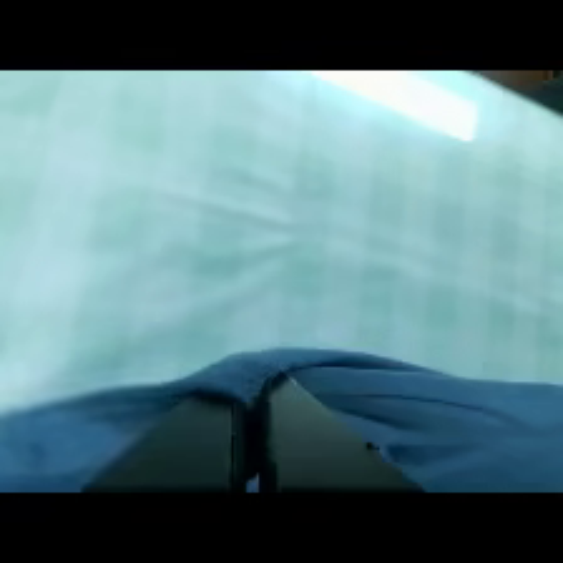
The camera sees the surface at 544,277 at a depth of sixty-two centimetres.
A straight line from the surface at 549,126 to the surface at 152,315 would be forty-nine centimetres long.
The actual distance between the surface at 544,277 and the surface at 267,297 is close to thirty-two centimetres.
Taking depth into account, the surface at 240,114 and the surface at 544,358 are thirty-nine centimetres apart.
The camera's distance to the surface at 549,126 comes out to sixty-six centimetres.
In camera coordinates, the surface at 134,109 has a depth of forty-four centimetres.
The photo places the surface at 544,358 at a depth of sixty-one centimetres.
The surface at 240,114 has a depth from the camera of forty-nine centimetres.
